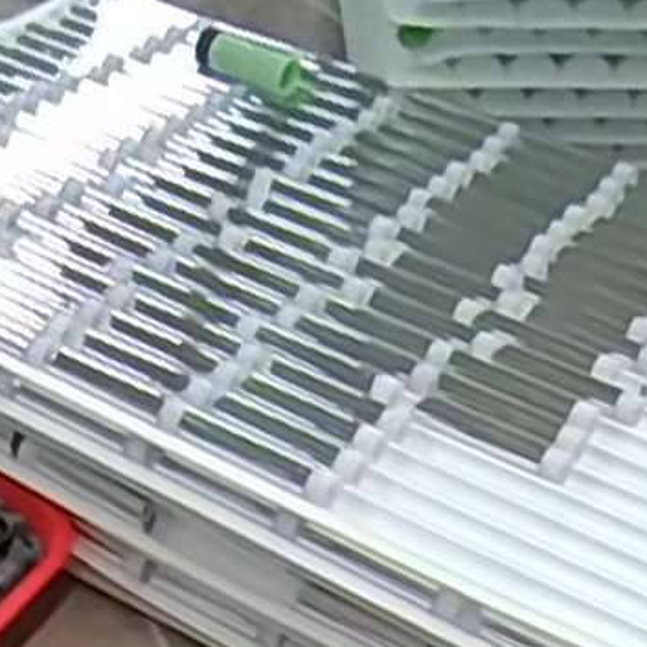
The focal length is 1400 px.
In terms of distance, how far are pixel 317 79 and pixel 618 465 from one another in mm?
298

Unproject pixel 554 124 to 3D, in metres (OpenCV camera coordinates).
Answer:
(0.126, -0.109, 0.780)

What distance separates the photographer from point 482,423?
54.5cm

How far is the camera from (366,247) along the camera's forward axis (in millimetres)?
637

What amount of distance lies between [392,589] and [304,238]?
0.21m

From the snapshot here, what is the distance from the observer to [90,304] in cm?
57.8

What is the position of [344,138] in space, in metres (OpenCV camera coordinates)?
(0.011, -0.092, 0.715)

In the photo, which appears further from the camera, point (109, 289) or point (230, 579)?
point (109, 289)

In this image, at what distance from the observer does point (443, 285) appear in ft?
2.03

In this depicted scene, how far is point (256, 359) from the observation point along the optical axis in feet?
1.84

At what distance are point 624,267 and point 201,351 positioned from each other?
0.21 m

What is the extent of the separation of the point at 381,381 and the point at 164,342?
88 millimetres

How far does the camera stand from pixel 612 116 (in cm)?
78.4

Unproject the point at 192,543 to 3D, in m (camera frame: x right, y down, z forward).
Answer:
(-0.051, 0.085, 0.537)

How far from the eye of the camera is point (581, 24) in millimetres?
747

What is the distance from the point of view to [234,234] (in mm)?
640

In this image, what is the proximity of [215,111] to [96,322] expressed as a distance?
0.20m

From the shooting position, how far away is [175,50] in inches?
30.66

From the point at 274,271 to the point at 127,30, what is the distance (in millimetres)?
238
